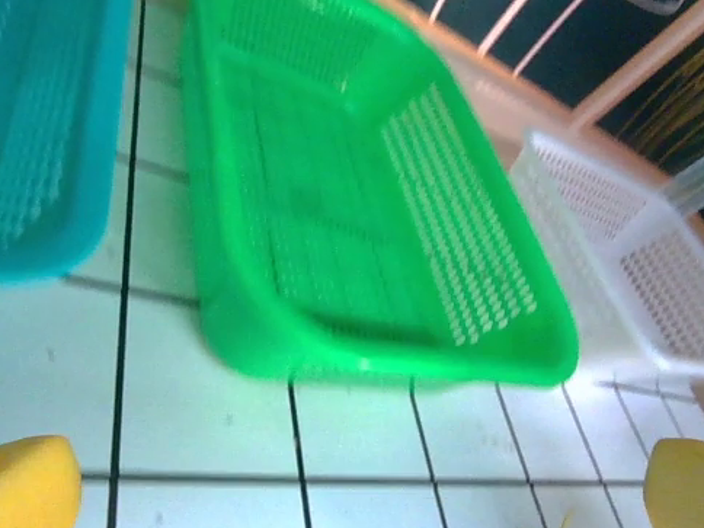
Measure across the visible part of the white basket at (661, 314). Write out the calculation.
Physical size ≈ 24.4 cm
Opposite edges: (527, 141), (687, 377)
Size in the image = √((687 - 527)² + (377 - 141)²) = 285 px
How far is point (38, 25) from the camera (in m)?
0.360
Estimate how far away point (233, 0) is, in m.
0.466
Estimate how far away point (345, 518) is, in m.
0.312
